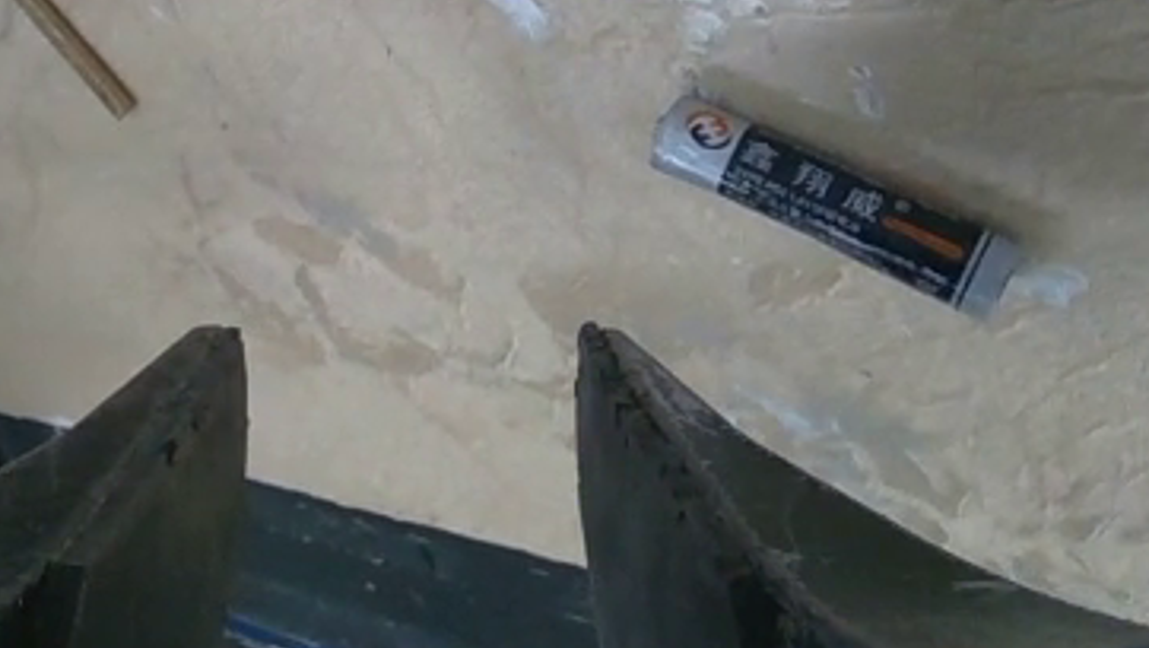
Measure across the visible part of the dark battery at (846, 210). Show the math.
Physical size ≈ 4.4 cm
Opposite edges: (659, 123), (1004, 284)
Size in pixels = √((1004 − 659)² + (284 − 123)²) = 381 px
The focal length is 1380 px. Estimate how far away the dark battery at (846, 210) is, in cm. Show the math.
Distance = focal length × physical size / size in pixels = 1380 × 4.4 / 381 = 15.9 cm
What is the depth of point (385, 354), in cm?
24.0
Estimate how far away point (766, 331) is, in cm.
18.5
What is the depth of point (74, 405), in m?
0.325
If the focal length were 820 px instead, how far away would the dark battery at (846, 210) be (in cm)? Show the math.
Distance = focal length × physical size / size in pixels = 820 × 4.4 / 381 = 9.5 cm
